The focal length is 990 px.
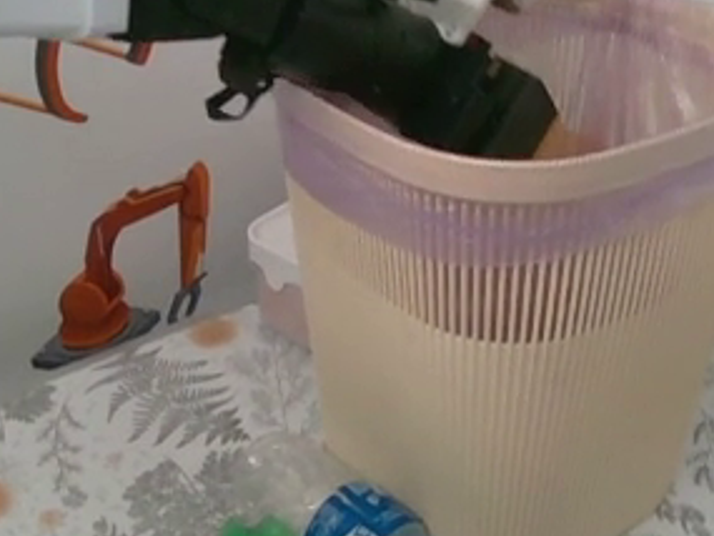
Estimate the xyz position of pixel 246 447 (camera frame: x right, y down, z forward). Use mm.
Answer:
(-81, 131, 716)

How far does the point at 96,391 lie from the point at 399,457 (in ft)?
0.96

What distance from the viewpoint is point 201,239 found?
90.6cm

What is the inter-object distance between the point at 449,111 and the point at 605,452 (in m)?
0.21

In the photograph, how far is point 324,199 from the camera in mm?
536

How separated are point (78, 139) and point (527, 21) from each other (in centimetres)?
36.5

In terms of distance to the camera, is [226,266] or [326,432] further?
[226,266]

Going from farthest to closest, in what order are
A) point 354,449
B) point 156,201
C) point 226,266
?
point 226,266 > point 156,201 > point 354,449

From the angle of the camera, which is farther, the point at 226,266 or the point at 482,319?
the point at 226,266

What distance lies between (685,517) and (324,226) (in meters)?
0.31

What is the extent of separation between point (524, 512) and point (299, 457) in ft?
0.65

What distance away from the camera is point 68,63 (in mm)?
757

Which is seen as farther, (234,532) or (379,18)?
(234,532)

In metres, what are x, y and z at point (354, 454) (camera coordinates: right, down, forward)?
(-0.002, 0.122, 0.648)

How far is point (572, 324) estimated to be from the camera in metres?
0.48

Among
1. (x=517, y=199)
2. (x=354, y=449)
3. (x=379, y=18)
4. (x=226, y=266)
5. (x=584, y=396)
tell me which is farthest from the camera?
(x=226, y=266)

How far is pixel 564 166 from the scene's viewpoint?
429 millimetres

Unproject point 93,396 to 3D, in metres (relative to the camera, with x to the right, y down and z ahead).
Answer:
(-0.208, 0.102, 0.765)

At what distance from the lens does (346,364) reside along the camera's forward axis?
1.964ft

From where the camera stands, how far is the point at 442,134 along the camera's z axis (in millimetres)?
513

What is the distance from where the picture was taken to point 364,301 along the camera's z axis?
1.796 ft

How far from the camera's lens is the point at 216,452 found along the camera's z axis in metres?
0.71

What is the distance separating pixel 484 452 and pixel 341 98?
0.20 metres
